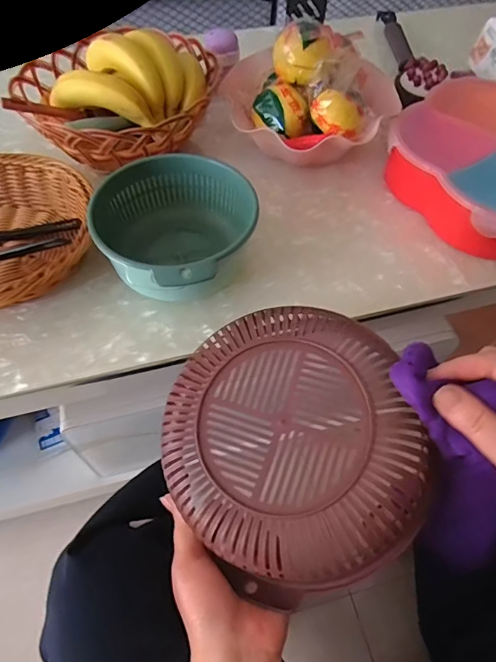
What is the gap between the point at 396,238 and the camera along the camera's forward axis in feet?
1.729

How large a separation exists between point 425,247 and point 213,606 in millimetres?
422

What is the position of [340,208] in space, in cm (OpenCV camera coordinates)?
(11.7, -15.4, 56.0)

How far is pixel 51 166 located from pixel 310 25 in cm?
33.7

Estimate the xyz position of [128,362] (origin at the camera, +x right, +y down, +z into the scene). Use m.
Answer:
(-0.114, 0.030, 0.425)

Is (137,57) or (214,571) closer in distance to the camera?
(214,571)

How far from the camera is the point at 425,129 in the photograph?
0.569m

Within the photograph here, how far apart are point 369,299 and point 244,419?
9.55 inches

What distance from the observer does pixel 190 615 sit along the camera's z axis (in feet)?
0.985

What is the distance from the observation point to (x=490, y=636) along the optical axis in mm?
444

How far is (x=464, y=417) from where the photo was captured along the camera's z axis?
0.261 meters

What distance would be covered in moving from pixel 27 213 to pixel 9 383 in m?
0.215

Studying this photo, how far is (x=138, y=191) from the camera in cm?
47.7

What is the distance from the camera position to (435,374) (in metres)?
0.279

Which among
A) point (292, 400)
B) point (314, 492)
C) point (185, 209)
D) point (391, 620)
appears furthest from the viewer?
point (391, 620)

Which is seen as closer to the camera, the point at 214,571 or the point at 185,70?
the point at 214,571

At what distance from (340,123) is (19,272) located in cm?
39.3

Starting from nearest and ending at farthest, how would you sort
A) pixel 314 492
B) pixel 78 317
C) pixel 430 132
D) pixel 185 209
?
pixel 314 492 → pixel 78 317 → pixel 185 209 → pixel 430 132

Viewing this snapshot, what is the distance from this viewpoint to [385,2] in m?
1.555

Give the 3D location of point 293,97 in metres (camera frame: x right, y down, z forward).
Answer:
(0.054, -0.278, 0.531)

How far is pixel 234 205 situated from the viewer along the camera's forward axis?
1.652 ft

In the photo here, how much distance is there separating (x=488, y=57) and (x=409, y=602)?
2.767 ft

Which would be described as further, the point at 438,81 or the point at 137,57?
the point at 438,81
